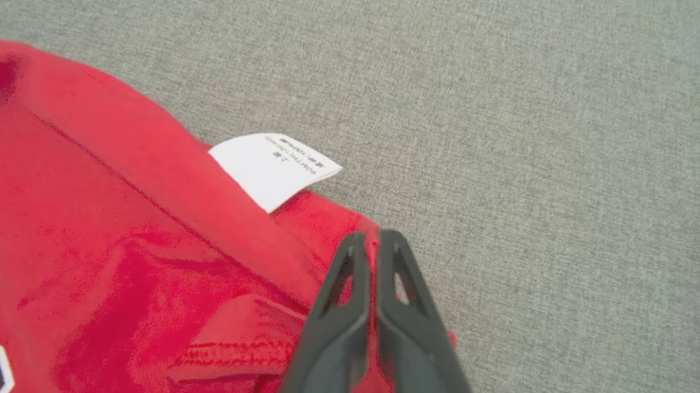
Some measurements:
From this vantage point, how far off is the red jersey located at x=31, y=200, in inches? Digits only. 7.0
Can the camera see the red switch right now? no
